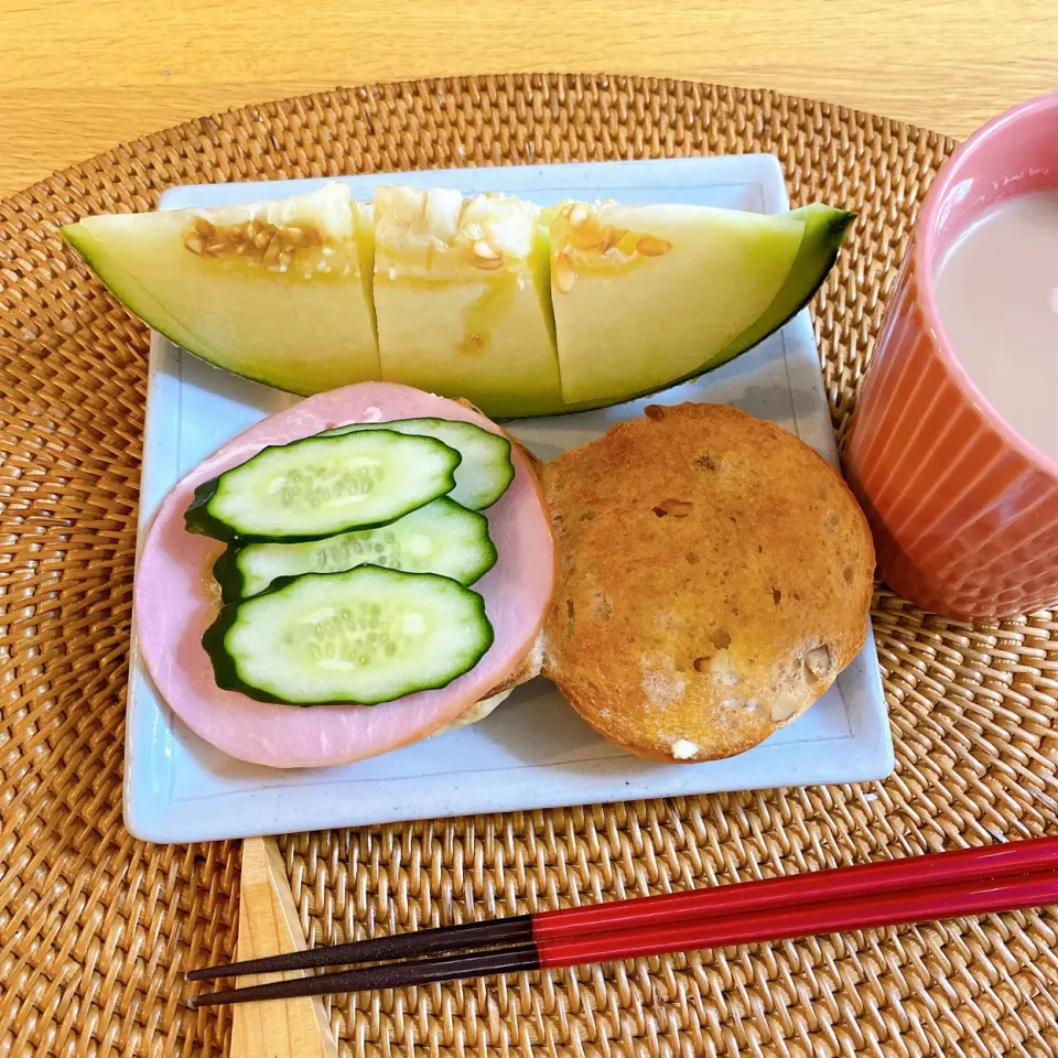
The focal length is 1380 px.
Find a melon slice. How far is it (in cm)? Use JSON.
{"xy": [249, 283], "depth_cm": 37.6}
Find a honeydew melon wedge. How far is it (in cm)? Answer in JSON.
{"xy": [465, 288], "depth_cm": 37.1}
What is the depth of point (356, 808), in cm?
34.9
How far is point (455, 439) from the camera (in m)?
0.361
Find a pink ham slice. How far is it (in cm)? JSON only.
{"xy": [330, 726], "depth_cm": 34.4}
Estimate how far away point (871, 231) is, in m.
0.450
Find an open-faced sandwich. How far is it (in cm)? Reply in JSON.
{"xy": [472, 564], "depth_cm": 34.5}
